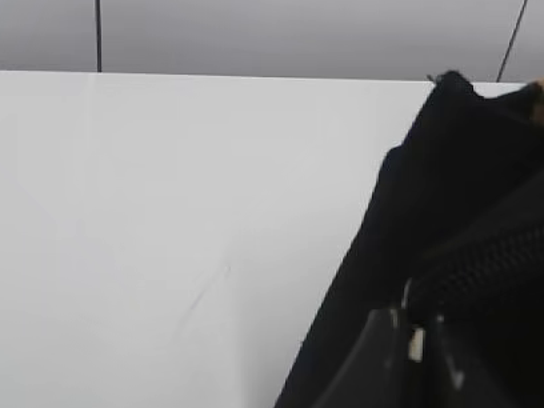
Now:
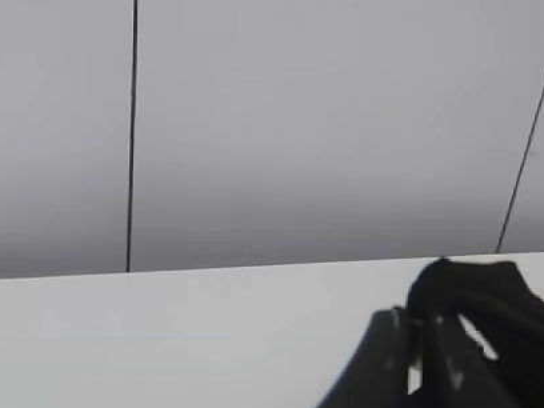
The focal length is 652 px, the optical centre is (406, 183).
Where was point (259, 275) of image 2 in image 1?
[239, 85]
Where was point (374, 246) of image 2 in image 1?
[364, 71]
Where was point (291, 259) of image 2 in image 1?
[274, 80]
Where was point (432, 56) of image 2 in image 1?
out of view
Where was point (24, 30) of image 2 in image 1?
out of view
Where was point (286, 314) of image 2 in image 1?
[269, 123]
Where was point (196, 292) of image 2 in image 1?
[170, 96]
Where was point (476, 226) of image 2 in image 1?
[475, 56]
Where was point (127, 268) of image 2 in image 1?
[93, 76]
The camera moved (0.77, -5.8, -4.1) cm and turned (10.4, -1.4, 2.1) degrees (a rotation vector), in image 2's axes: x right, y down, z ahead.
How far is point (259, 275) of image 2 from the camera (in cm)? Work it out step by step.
In image 1: (239, 85)
Lens distortion: small
Without the rotation = (239, 85) rotated by (-10.4, 1.4, -2.1) degrees = (256, 210)
Shift in y = 210 − 275 = -65 px
Pixels from centre = 210 − 183 = 27 px
Depth = (focal length × move down − pixels from centre × move ahead) ÷ shift = (652 × (-5.8) − 27 × (-4.1)) ÷ (-65) = (-3781.6 − (-110.7)) ÷ (-65) = -3670.9 ÷ (-65) = 56.5 cm
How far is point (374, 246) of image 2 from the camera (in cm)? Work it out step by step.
In image 1: (364, 71)
Lens distortion: small
Without the rotation = (364, 71) rotated by (-10.4, 1.4, -2.1) degrees = (379, 192)
Shift in y = 192 − 246 = -54 px
Pixels from centre = 192 − 183 = 9 px
Depth = (focal length × move down − pixels from centre × move ahead) ÷ shift = (652 × (-5.8) − 9 × (-4.1)) ÷ (-54) = (-3781.6 − (-36.9)) ÷ (-54) = -3744.7 ÷ (-54) = 69.3 cm
